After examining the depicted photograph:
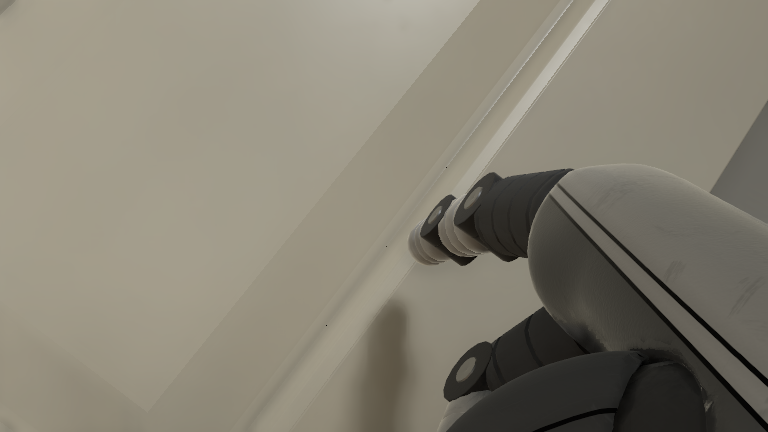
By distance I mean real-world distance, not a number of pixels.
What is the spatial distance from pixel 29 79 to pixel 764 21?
1.273 feet

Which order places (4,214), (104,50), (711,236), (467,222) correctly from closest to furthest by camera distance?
(711,236), (467,222), (4,214), (104,50)

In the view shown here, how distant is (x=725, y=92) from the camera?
15.10 inches

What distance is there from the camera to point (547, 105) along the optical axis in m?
0.36

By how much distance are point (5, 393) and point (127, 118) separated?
132 millimetres

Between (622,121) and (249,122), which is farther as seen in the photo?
(622,121)

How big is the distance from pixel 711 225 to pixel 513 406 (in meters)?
0.04

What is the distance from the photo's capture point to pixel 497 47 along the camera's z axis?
0.37 meters

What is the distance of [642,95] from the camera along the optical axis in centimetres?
37.4

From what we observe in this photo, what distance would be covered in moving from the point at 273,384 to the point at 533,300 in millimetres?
131

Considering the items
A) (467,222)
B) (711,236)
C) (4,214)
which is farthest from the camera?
(4,214)

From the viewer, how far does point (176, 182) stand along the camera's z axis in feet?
1.07

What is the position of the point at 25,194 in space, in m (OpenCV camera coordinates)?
(-0.160, -0.010, 0.312)

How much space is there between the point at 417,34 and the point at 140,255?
0.17 metres

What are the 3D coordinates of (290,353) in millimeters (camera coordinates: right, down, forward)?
(-44, 65, 329)

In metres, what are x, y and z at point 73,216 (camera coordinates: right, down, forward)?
(-0.139, 0.000, 0.315)

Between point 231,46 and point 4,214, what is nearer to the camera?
point 4,214

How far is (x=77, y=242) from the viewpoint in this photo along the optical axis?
0.31 meters

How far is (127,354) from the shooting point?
0.31 metres

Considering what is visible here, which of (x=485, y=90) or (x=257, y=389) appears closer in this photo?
(x=257, y=389)

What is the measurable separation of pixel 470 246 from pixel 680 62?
211 millimetres

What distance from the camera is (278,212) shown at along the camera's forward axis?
332 mm

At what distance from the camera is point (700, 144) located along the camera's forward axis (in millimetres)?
375
